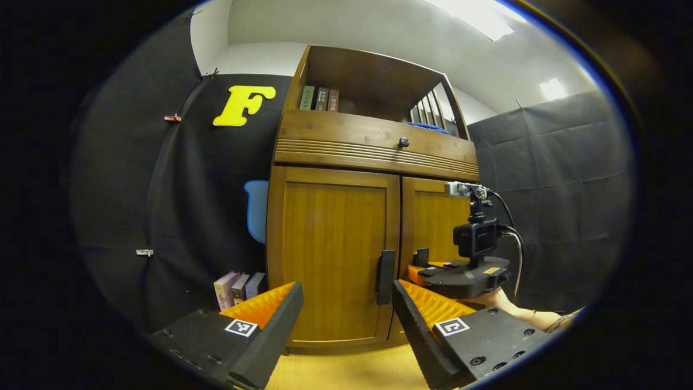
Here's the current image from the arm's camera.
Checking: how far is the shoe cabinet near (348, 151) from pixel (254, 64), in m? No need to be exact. 1.20 m
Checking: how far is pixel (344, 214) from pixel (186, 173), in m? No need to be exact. 0.78 m
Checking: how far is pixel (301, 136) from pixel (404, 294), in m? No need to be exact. 0.38 m
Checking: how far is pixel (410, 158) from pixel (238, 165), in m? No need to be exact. 0.71 m
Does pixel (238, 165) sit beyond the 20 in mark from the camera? Yes
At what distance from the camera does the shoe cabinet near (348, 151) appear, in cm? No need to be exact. 40 cm
